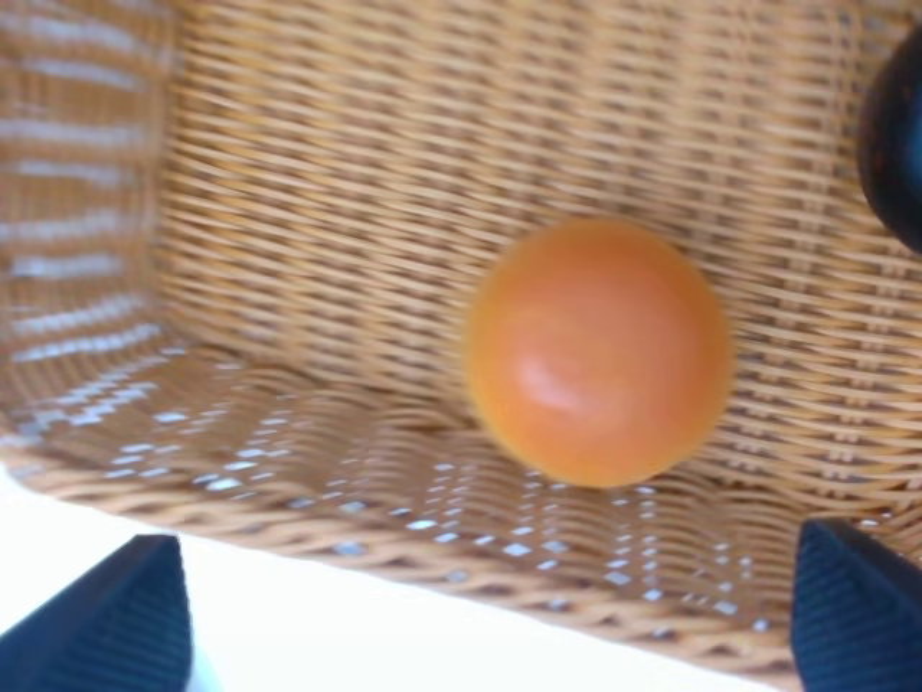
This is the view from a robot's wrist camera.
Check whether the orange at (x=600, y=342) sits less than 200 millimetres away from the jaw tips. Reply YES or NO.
YES
